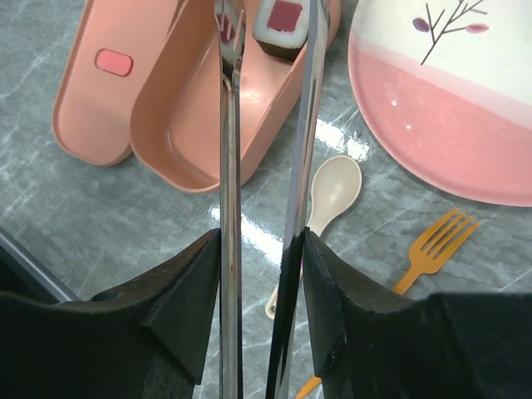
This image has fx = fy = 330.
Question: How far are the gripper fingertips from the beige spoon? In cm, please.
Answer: 10.2 cm.

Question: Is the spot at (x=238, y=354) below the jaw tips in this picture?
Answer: Yes.

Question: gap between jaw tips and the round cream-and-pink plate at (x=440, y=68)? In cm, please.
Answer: 17.1 cm.

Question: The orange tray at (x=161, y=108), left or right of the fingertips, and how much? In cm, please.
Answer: Left by 8.7 cm.

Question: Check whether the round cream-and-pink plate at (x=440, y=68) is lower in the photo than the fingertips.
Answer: No.

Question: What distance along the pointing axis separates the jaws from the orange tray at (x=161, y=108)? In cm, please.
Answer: 14.6 cm.

